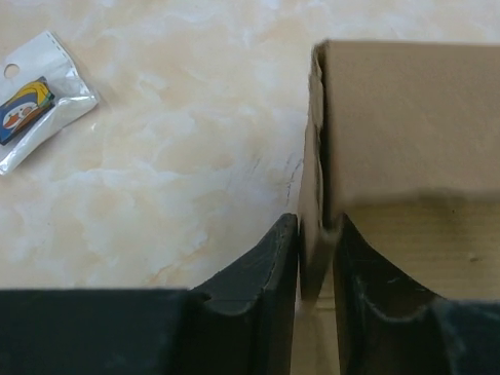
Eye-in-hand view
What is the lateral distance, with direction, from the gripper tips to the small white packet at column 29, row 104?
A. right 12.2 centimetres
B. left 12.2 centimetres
B
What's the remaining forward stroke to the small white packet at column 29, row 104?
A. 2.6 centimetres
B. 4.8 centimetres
B
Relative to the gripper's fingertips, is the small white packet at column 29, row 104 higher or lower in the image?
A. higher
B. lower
A
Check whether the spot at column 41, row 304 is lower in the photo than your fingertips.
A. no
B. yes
B
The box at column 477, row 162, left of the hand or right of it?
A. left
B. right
B
